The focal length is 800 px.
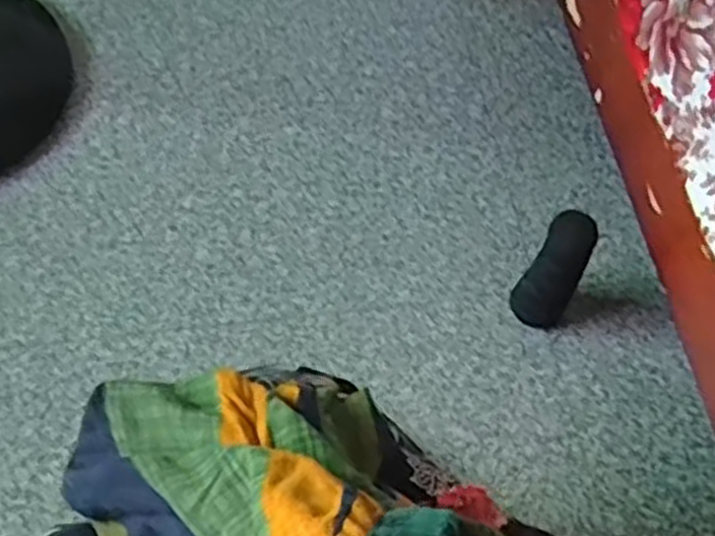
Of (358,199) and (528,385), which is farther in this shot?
(358,199)

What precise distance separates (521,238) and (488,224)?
0.151ft

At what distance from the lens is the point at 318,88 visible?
1121 mm

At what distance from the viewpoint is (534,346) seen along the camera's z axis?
94.9 centimetres

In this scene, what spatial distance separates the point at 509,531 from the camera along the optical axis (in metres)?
0.44

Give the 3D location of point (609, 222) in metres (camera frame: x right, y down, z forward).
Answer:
(0.332, -0.059, 1.046)

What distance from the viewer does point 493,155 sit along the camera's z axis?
1087 mm

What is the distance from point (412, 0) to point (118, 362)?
2.288 ft

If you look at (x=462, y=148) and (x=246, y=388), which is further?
(x=462, y=148)

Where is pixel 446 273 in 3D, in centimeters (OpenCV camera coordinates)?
(11.0, 0.7, 98.7)

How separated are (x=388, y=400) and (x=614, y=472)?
0.860 ft

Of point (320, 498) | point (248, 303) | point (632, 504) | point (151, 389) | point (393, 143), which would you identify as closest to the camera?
point (320, 498)

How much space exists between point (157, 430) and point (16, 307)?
1.916ft

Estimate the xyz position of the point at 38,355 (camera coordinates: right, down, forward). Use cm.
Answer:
(-35.6, 9.8, 90.1)

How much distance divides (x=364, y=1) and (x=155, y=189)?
1.468 feet

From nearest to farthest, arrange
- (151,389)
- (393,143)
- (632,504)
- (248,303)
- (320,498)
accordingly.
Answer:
1. (320,498)
2. (151,389)
3. (632,504)
4. (248,303)
5. (393,143)

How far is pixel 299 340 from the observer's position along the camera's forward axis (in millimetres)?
933

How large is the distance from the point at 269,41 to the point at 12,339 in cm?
54.2

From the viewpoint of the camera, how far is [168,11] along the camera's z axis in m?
1.17

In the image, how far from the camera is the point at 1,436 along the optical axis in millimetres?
857

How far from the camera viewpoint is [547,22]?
1200 millimetres

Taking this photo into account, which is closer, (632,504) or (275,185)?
(632,504)

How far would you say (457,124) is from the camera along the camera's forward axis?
111.0 cm
